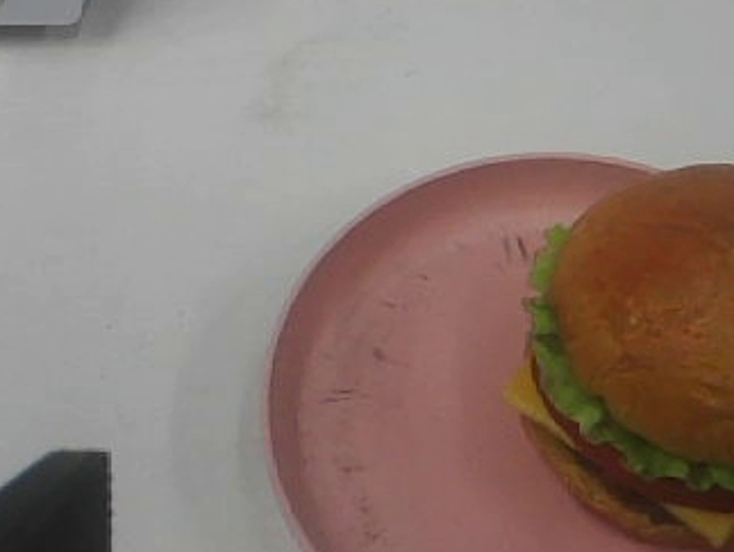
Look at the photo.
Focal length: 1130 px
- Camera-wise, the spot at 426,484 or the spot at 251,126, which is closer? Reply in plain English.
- The spot at 426,484 and the spot at 251,126 differ in depth, and the closer of them is the spot at 426,484.
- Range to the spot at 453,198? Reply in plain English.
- The scene depth at the spot at 453,198 is 43 centimeters.
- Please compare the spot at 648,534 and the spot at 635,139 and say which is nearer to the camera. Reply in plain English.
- Between the spot at 648,534 and the spot at 635,139, the one more in the foreground is the spot at 648,534.
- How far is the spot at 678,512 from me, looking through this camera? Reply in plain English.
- The distance between the lens and the spot at 678,512 is 33 centimeters.
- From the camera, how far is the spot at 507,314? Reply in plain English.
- The camera sees the spot at 507,314 at a depth of 41 centimeters.
